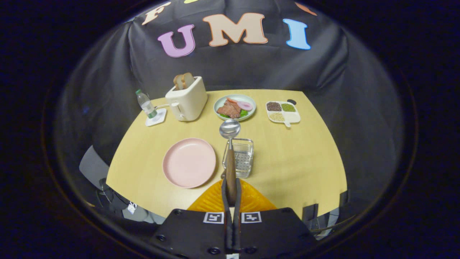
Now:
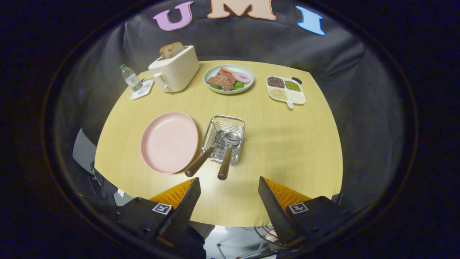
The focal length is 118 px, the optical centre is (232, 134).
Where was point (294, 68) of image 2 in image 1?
[288, 90]
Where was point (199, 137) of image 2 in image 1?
[217, 158]
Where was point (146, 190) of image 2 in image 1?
[166, 205]
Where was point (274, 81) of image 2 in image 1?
[272, 106]
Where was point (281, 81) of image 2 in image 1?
[278, 105]
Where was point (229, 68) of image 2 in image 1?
[234, 98]
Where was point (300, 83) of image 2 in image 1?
[295, 104]
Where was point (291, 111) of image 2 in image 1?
[289, 130]
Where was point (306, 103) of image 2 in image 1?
[301, 121]
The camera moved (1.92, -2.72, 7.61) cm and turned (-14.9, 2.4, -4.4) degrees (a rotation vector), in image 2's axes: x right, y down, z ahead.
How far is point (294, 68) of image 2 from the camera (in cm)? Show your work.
Same point in image 1: (288, 90)
Lens distortion: too large to triangulate
Depth ≈ 51.8 cm
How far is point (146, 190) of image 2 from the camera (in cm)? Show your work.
Same point in image 1: (166, 205)
Lens distortion: too large to triangulate
Depth ≈ 26.3 cm
